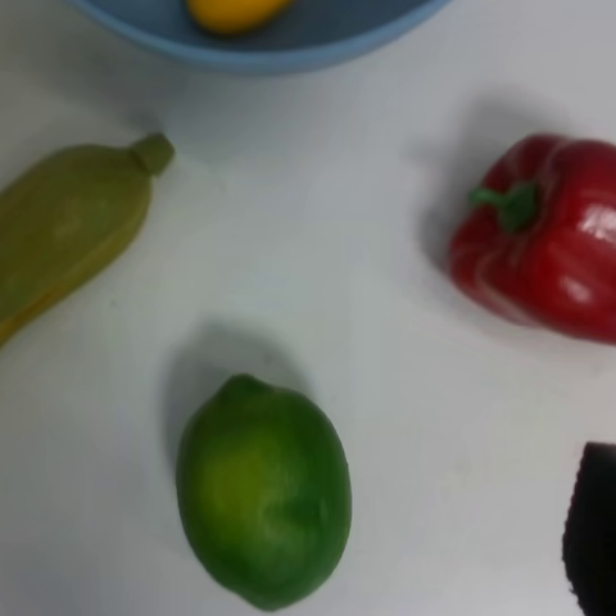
Which way, and how far, should the hand shift sideways to be centered on the red pepper in cm?
right: 9 cm
how far is the red pepper in front of gripper along the direction its pointing
Answer in cm.
12 cm
